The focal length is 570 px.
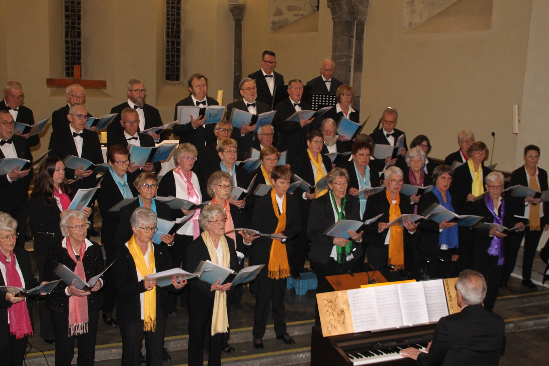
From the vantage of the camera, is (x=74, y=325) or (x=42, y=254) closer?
(x=74, y=325)

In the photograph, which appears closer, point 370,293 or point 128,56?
point 370,293

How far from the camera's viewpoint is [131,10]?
1128 cm

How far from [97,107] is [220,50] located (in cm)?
299

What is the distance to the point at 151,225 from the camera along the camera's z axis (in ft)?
12.8

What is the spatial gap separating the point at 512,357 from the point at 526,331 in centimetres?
77

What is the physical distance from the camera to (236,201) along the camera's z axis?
5.10 m

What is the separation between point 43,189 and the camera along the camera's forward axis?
14.9 ft

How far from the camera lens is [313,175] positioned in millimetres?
6012

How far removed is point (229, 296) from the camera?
15.2 ft

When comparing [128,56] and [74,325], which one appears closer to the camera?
[74,325]

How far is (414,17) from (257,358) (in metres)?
6.42

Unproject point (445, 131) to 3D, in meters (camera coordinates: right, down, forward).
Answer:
(2.57, -0.78, 8.60)

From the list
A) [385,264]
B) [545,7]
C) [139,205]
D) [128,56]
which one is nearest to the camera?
[139,205]

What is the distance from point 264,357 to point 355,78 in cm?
634

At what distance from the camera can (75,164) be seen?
5.06 metres

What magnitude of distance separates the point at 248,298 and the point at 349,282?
215 cm

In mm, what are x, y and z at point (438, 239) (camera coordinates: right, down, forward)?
(1638, 568, 5687)

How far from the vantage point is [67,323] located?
3932 mm

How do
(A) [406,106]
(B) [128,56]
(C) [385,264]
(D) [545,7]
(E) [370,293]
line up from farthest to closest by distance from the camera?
(B) [128,56] → (A) [406,106] → (D) [545,7] → (C) [385,264] → (E) [370,293]

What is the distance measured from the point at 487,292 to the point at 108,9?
8.91m

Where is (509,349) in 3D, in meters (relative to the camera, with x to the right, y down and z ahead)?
(2.39, 1.69, 5.75)

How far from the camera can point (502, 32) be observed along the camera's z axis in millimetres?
7729
